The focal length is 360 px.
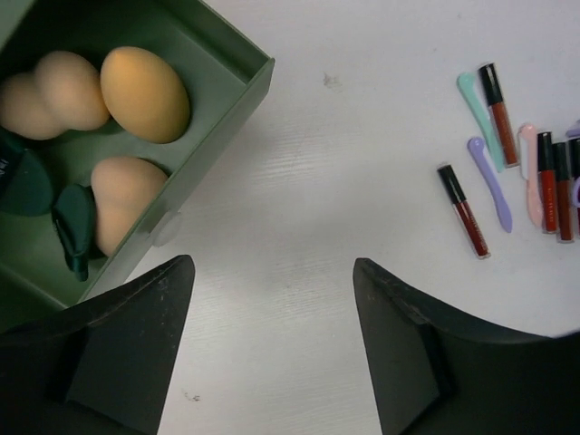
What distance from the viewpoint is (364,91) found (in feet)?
1.13

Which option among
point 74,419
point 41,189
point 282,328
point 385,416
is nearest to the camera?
point 74,419

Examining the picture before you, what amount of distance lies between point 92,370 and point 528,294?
423 millimetres

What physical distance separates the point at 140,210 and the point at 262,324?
228 millimetres

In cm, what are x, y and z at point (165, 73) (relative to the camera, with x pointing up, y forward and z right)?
(6.9, 16.4, -5.6)

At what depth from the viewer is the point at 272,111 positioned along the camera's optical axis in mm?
344

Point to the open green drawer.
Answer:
[217,109]

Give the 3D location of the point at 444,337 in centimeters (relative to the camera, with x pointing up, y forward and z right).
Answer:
(-2.2, 6.7, 3.0)

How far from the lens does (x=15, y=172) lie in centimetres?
18.0

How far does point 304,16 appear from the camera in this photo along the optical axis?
33.5cm

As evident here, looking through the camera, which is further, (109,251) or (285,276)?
(285,276)

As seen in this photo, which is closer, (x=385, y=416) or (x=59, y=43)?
(x=385, y=416)

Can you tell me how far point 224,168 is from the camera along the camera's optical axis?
1.144 ft

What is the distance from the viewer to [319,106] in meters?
0.34

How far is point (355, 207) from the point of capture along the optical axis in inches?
14.03

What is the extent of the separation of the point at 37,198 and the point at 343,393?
0.34 m

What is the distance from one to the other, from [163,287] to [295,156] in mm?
253

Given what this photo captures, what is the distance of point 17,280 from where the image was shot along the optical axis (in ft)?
0.67
